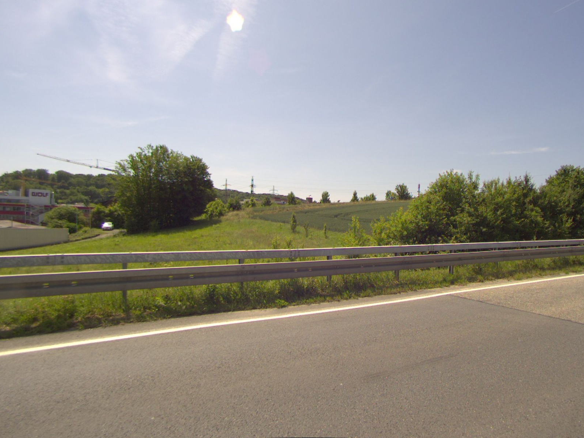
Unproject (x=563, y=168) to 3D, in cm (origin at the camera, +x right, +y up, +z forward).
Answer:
(2654, 474, 3394)

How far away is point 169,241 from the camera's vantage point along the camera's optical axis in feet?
178

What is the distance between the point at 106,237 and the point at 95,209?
843 inches

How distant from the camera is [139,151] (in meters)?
70.1

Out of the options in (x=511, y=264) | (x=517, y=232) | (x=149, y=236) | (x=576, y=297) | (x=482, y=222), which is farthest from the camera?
(x=149, y=236)

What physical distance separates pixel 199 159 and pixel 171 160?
5773 millimetres

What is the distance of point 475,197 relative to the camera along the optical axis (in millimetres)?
26325

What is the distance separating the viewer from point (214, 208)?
79424 mm

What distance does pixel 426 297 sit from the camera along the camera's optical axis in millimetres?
7237

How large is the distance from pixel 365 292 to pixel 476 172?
2530 centimetres

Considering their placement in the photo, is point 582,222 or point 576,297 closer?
point 576,297

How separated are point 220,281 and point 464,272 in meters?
6.98

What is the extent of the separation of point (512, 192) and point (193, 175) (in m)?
59.9

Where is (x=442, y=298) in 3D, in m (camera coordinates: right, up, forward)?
(3.01, -1.54, 7.04)

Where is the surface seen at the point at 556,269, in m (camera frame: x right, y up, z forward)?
(8.29, -1.54, 10.85)

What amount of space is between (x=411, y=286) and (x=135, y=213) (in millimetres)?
71407

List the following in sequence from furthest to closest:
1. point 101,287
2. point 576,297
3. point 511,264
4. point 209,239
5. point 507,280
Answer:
1. point 209,239
2. point 511,264
3. point 507,280
4. point 576,297
5. point 101,287

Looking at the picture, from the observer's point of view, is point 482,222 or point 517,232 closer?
point 482,222

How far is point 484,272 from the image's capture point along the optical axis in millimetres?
9919

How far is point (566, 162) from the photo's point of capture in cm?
3364

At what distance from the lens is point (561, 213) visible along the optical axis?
3099 cm

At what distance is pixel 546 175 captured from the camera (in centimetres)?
3489
